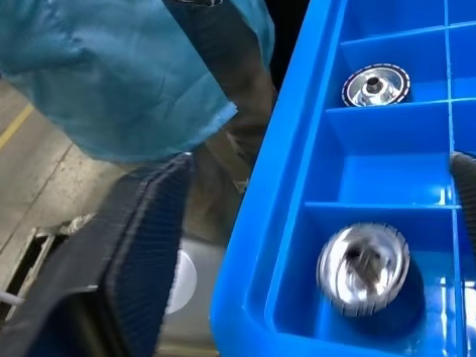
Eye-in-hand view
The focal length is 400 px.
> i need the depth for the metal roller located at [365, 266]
14.2 cm.
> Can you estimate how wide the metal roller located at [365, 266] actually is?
3.5 cm.
